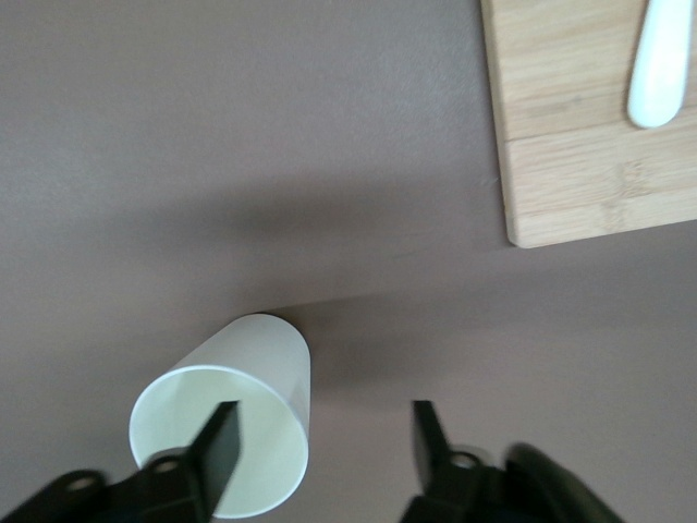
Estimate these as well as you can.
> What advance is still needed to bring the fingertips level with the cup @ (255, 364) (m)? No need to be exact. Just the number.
0.02
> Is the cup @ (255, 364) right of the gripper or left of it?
left
